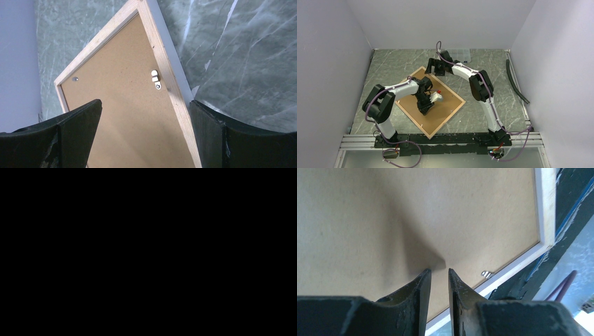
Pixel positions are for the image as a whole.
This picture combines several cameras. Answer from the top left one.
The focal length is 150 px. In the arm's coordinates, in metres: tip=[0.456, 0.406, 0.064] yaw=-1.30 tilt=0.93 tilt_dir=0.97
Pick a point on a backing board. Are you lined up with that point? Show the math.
Backing board: at (116, 101)
Where the gripper would land if it went straight down: (170, 93)
Gap right in the picture ~ -0.108 m
Gap up in the picture ~ -0.034 m
Picture right, in the arm's axes = (cos(yaw), sin(yaw)) = (cos(-1.30), sin(-1.30)) = (0.267, -0.964)
Picture up, in the arm's axes = (-sin(yaw), cos(yaw)) = (0.964, 0.267)
Move = gap right * picture right + gap up * picture up = -0.108 * (0.267, -0.964) + (-0.034) * (0.964, 0.267) = (-0.062, 0.095) m
Goal = tip + move = (0.456, 0.406) + (-0.062, 0.095) = (0.394, 0.501) m
Distance to move = sqrt((-0.062)**2 + 0.095**2) = 0.113 m
Lined up (within 0.02 m)? 0.113 >= 0.02, so no
